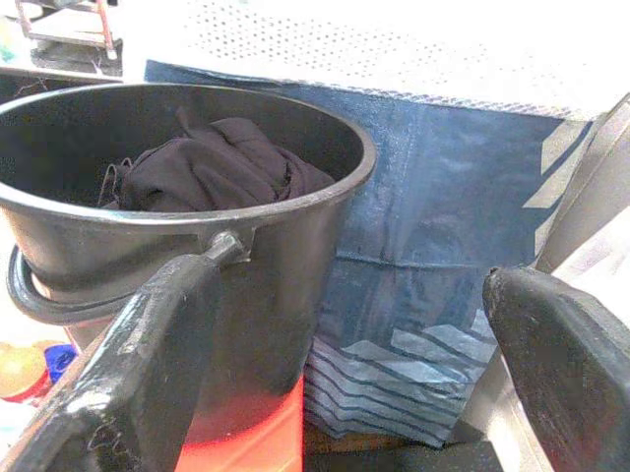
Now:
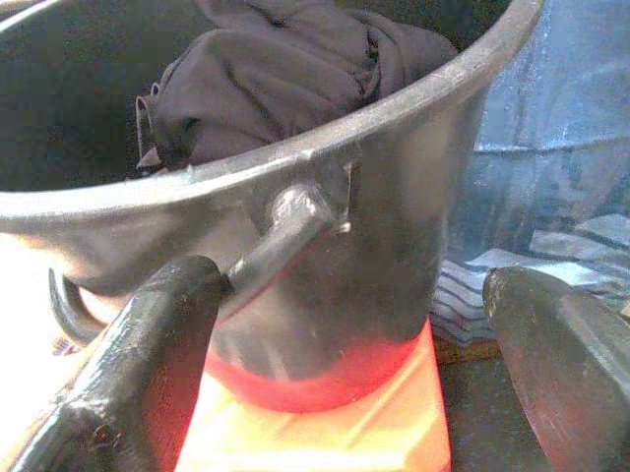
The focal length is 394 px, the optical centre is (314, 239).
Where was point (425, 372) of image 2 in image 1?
[291, 425]
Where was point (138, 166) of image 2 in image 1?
hidden
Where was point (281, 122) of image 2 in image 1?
[218, 205]
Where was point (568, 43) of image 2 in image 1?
[416, 199]
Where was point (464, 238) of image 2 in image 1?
[342, 327]
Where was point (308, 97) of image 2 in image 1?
[240, 194]
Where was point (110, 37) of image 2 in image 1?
[105, 121]
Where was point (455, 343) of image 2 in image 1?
[328, 433]
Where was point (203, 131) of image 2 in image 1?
[161, 199]
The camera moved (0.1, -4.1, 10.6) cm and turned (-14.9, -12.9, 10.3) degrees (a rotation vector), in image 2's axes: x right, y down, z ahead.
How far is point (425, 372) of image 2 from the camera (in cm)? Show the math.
In image 1: (291, 425)
Lens distortion: small
With the camera's turn undone = (291, 425) rotated by (14.9, 12.9, -10.3) degrees = (402, 307)
Disparity in y = 307 - 372 = -65 px
Pixels from centre = 307 - 239 = 68 px
Depth = (focal length * move down - pixels from centre * move ahead) / disparity = (394 * (-4.1) - 68 * 10.6) / (-65) = (-1615.4 - 720.8) / (-65) = -2336.2 / (-65) = 35.9 cm
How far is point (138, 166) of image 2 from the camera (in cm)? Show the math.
In image 1: hidden, so can't triangulate
Estimated depth ≈ 30.9 cm
